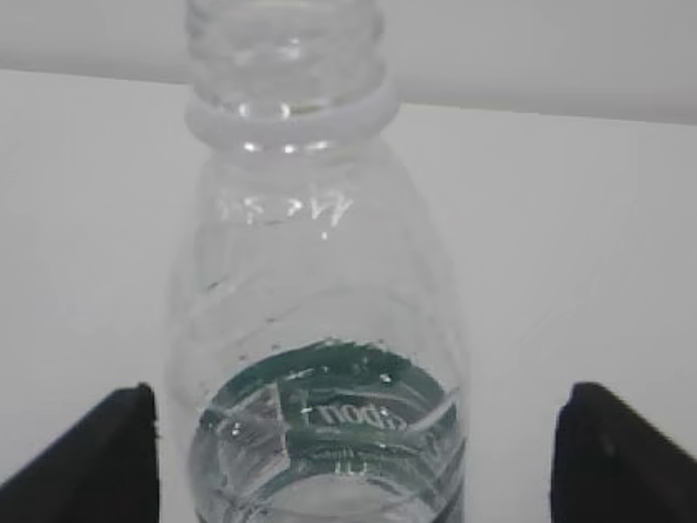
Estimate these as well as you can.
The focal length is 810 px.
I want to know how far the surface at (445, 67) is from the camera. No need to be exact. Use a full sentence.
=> Seen from the camera, the surface at (445, 67) lies at a depth of 19 inches.
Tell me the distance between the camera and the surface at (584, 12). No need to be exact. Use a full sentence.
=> The estimated depth of the surface at (584, 12) from the camera is 17 inches.
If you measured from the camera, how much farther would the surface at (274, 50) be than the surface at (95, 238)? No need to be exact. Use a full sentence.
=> Depth-wise, the surface at (274, 50) exceeds the surface at (95, 238) by 5 inches.
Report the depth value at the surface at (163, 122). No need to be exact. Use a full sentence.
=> The surface at (163, 122) lies at roughly 18 inches from the camera.
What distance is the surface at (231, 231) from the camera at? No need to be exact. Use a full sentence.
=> The surface at (231, 231) is at a depth of 14 inches.
